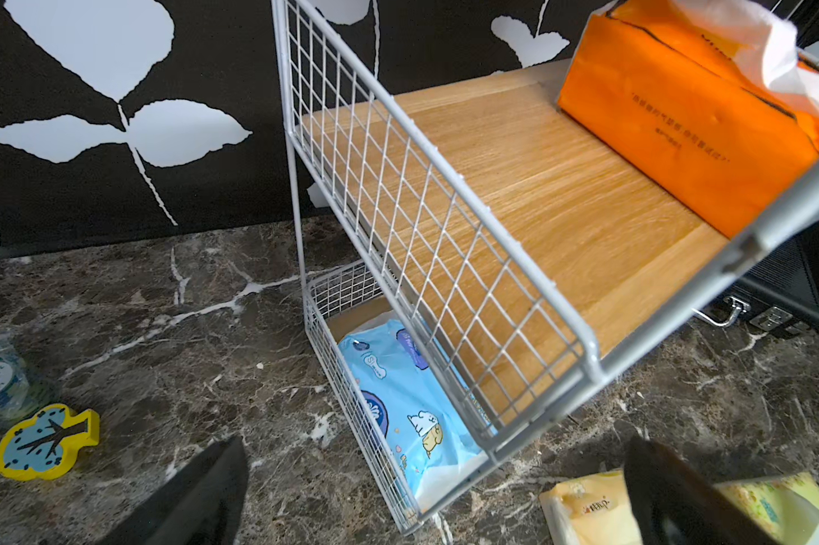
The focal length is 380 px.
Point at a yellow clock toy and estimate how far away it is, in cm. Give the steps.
Pixel: (47, 443)
Endpoints: (31, 416), (67, 472)
Apparent size = √((67 − 31)² + (472 − 416)²) = 67 px
Physical size ≈ 5.0 cm
Distance = focal length × physical size ÷ apparent size = 380 × 5.0 ÷ 67 = 28.4 cm
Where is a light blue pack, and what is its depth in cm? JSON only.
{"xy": [409, 402], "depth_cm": 31.5}
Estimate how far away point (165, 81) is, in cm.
34.4
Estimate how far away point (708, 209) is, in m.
0.227
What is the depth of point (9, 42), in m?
0.284
